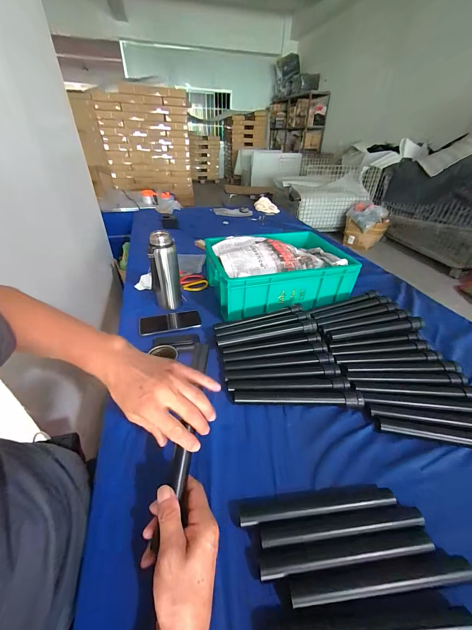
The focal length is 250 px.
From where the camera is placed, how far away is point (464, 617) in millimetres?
261

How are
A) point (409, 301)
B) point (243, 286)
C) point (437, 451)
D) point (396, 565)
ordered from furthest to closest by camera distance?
point (409, 301) → point (243, 286) → point (437, 451) → point (396, 565)

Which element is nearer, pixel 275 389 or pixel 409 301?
pixel 275 389

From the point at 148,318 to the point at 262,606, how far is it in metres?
0.586

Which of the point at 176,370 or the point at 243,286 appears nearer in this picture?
the point at 176,370

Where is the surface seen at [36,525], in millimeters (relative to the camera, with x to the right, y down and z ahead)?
(-225, 237, 277)

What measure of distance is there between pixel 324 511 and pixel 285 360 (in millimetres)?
275

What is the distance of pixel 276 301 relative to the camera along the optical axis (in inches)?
27.23

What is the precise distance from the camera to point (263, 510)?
1.108 feet

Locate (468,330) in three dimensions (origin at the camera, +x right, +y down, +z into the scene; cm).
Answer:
(64.4, 4.4, 68.2)

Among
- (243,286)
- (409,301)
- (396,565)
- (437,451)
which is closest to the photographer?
(396,565)

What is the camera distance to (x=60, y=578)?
0.279 metres

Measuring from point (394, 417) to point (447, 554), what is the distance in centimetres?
18.6

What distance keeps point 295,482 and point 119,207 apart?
1.841 meters

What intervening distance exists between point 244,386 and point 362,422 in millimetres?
225

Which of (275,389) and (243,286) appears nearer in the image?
(275,389)

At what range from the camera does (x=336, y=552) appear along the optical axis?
0.302 meters

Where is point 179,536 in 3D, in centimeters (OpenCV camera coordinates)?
(-5.9, 23.3, 25.9)

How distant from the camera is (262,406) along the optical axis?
47.6 centimetres

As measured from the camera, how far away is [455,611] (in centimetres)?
26.5

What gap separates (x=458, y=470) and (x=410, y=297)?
0.538m

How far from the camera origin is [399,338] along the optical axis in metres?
0.615

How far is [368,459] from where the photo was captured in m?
0.406
